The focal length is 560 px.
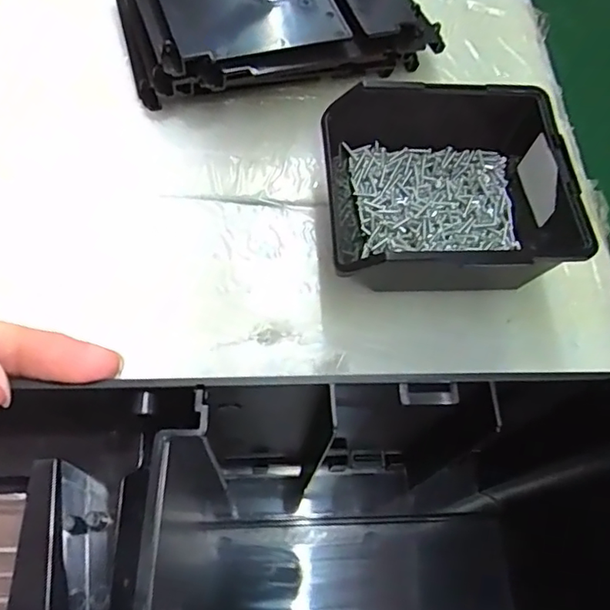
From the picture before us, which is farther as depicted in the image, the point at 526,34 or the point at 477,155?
the point at 526,34

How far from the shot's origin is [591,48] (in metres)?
0.552

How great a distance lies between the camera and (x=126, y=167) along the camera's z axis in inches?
14.50

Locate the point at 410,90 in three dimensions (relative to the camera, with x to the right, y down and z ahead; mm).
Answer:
(61, -125, 325)

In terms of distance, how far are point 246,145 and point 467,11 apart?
0.233 m

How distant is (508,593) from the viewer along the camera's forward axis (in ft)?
0.861

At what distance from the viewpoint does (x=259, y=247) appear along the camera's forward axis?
0.340m

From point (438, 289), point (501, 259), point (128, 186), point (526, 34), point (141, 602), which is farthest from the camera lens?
point (526, 34)

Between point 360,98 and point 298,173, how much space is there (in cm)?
6.7

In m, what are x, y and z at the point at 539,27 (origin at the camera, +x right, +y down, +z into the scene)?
(0.197, -0.233, 0.467)

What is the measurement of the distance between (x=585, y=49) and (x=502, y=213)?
32.3cm

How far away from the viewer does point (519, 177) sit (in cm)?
34.8

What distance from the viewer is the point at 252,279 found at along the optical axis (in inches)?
13.00

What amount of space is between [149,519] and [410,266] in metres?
0.180

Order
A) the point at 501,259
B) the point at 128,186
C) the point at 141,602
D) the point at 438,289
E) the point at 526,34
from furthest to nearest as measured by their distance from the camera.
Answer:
the point at 526,34
the point at 128,186
the point at 438,289
the point at 501,259
the point at 141,602

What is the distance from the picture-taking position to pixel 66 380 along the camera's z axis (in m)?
0.162

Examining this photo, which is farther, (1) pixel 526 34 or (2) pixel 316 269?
(1) pixel 526 34

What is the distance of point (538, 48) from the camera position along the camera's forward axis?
0.445 metres

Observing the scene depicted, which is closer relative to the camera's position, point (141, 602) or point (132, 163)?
point (141, 602)

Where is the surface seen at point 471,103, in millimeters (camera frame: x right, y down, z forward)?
(99, -120, 333)

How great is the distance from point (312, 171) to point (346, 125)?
4.1cm

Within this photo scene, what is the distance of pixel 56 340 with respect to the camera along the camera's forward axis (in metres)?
0.164

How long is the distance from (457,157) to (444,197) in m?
0.030
